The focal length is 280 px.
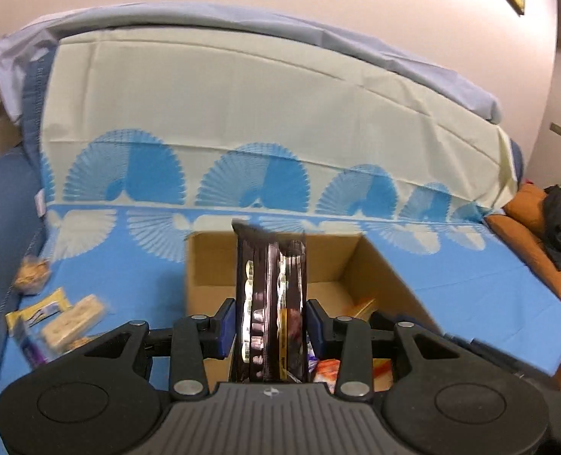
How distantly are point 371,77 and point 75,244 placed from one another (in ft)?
2.622

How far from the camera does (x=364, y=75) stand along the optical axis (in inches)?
25.01

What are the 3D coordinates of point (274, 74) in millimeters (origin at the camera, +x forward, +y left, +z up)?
(562, 11, 340)

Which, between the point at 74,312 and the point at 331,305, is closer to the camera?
the point at 74,312

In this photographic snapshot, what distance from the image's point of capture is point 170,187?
568 mm

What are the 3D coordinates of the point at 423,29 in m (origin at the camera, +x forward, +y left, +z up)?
(0.714, -0.503, 0.696)

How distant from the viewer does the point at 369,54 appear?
2.064 ft

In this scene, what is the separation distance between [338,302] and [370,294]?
0.190ft

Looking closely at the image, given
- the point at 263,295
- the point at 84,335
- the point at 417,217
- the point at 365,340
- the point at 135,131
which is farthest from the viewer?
the point at 417,217

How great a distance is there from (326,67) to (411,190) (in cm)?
45.7

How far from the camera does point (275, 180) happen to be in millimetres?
654

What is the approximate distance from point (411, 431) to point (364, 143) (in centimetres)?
73.6

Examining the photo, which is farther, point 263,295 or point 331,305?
point 331,305

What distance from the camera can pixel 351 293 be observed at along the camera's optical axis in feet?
1.553

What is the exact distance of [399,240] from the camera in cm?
73.3

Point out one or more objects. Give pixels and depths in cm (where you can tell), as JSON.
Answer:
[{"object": "tall dark-brown glossy packet", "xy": [271, 302], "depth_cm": 14.5}, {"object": "blue fan-printed cloth", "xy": [471, 280], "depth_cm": 64.3}, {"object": "open brown cardboard box", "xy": [208, 264], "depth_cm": 40.4}, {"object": "pale wafer bar", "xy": [72, 321], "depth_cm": 29.8}, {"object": "small round cookie pouch", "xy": [31, 276]}]

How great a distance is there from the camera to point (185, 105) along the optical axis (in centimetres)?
52.0

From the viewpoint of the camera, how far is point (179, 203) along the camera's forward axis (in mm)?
586
